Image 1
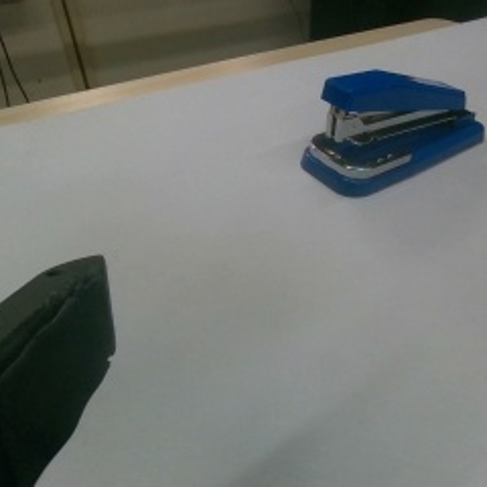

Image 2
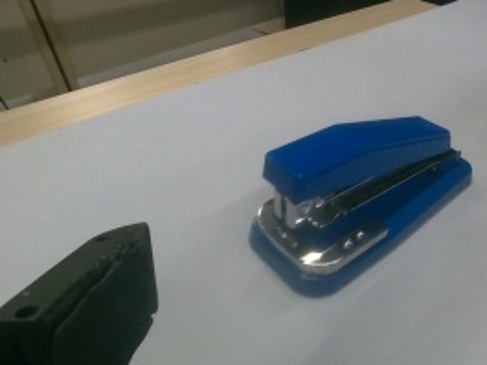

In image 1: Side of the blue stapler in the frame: right.
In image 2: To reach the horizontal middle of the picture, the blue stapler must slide left.
